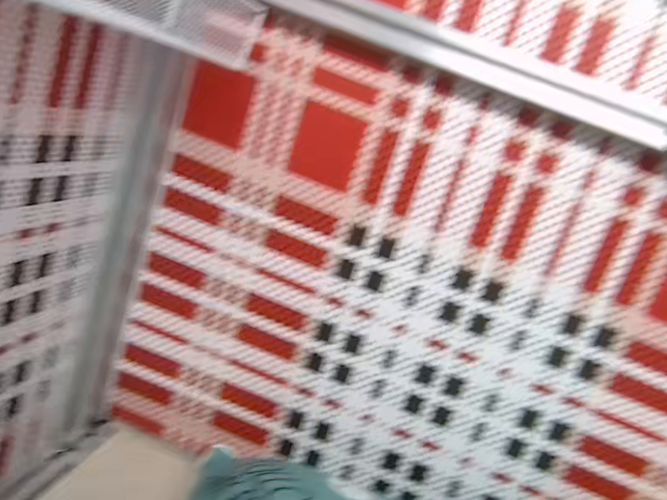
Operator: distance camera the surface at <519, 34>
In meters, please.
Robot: 0.486 meters
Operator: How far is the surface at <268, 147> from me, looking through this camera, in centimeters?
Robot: 55.3 centimeters
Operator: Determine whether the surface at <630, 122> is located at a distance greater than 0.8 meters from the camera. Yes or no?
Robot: No
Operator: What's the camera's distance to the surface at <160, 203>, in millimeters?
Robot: 585 millimeters
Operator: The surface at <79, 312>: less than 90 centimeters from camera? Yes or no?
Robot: Yes
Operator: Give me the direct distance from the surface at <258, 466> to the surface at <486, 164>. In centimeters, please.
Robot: 32.2 centimeters
